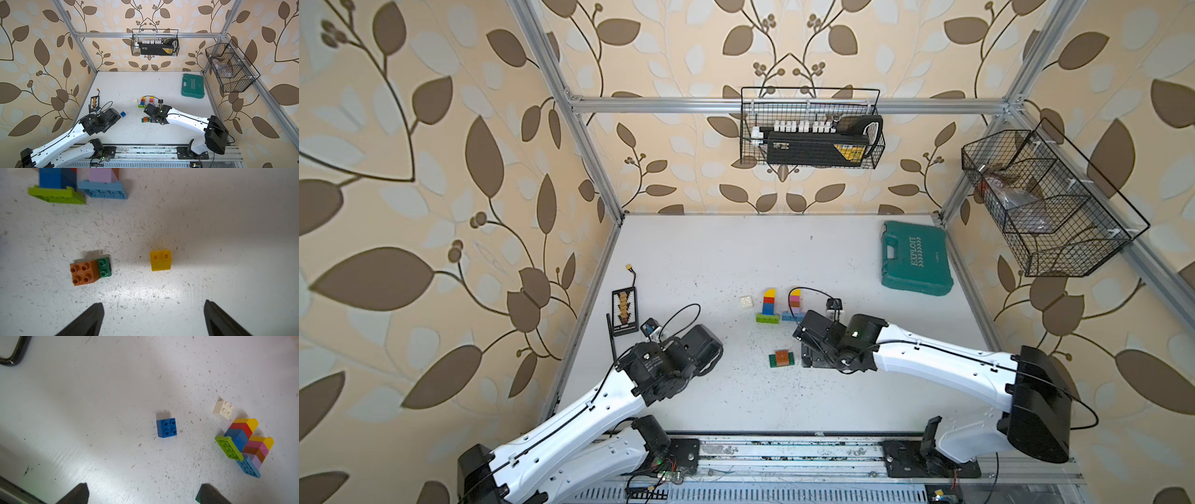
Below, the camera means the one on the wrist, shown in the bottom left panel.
Query: The blue brick at pixel (x=166, y=427), relative to the gripper: left side or right side?
Result: I'd say right.
